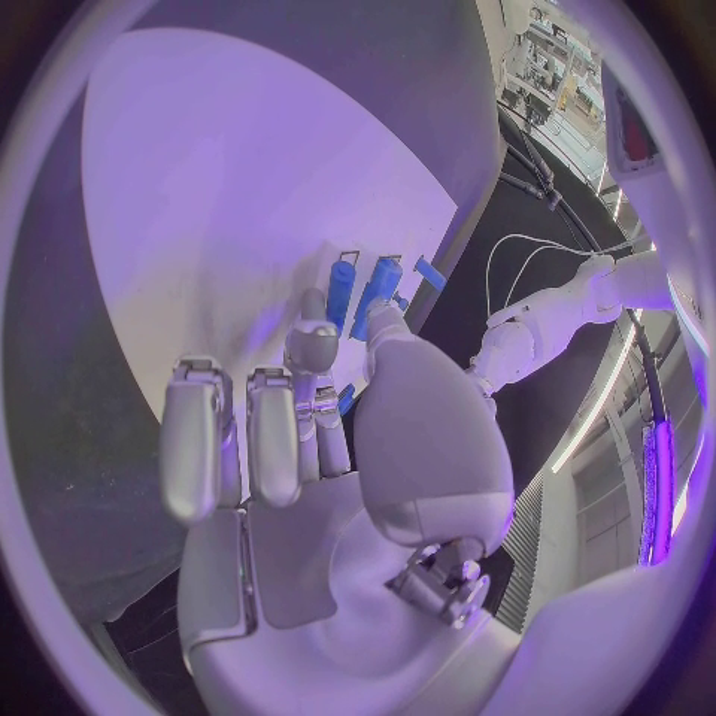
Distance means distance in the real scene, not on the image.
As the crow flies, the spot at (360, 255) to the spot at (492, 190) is 65.1 cm.
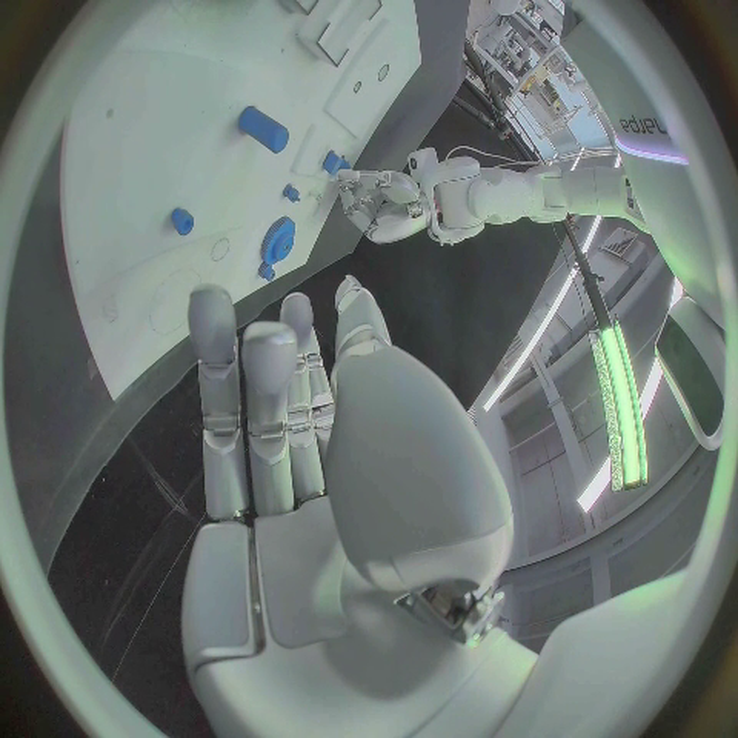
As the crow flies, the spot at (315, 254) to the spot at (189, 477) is 77.9 cm.
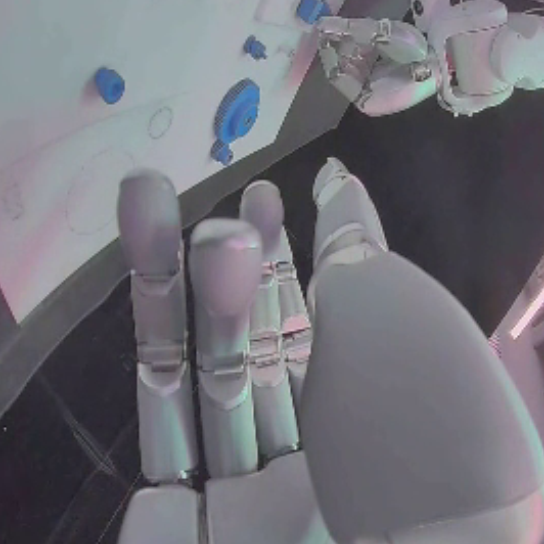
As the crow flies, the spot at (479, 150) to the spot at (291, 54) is 82.4 cm.
